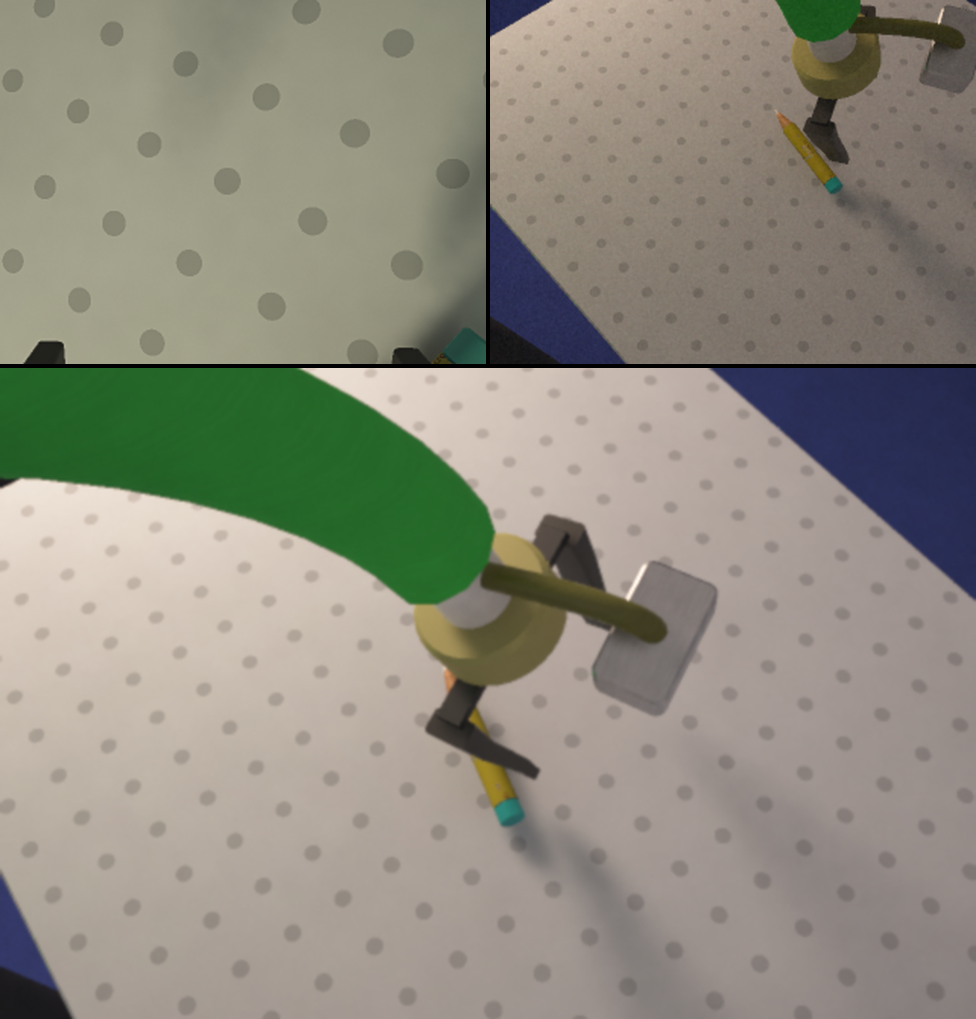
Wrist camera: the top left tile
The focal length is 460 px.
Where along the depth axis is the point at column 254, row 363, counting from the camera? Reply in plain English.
Approximately 181 millimetres.
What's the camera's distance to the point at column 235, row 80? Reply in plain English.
The point at column 235, row 80 sits about 188 millimetres away.
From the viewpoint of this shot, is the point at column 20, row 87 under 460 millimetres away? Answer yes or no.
yes
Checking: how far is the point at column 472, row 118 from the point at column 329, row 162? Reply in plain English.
I get 51 millimetres.
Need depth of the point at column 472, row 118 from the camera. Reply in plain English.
Looks like 175 millimetres.
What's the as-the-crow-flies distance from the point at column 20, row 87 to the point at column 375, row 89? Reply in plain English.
About 152 millimetres apart.
